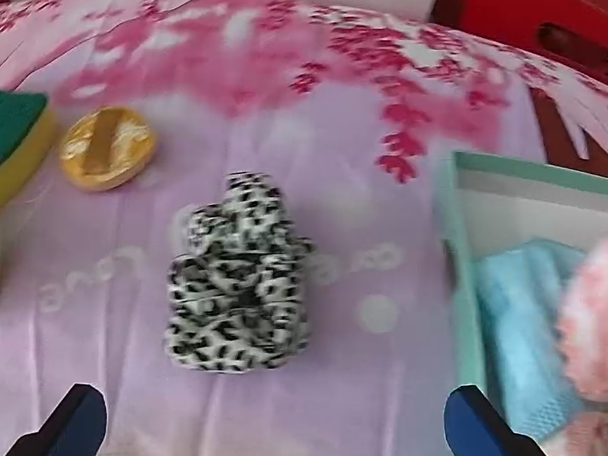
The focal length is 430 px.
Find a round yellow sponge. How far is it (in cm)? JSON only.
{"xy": [109, 145], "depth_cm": 20.2}
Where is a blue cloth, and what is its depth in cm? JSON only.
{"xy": [519, 306], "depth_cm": 15.4}
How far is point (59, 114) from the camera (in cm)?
22.9
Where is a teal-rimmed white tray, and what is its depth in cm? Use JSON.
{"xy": [458, 271], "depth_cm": 18.1}
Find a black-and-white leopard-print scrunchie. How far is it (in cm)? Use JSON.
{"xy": [240, 282], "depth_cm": 17.0}
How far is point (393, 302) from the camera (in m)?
0.194
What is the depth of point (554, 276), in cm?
15.7
